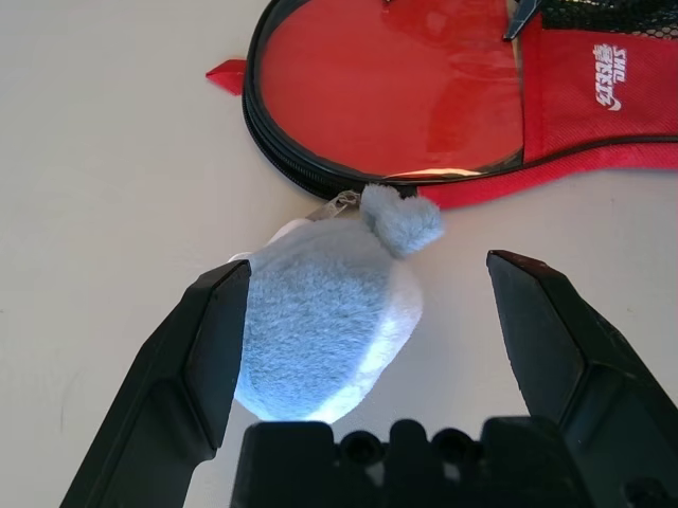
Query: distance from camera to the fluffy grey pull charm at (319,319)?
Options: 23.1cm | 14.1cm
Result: 14.1cm
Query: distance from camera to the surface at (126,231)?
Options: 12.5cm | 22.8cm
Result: 22.8cm
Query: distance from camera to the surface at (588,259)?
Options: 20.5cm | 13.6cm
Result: 20.5cm
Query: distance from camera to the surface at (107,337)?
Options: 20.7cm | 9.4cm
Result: 20.7cm
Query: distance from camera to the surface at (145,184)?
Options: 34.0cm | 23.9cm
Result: 23.9cm
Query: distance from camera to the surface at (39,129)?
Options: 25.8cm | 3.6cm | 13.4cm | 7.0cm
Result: 25.8cm
